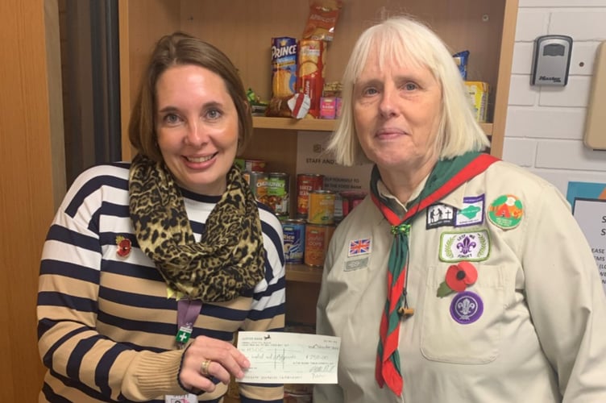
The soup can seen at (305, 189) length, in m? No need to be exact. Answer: 0.1 meters.
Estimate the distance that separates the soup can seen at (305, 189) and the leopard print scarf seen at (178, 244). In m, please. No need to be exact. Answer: 0.4 meters.
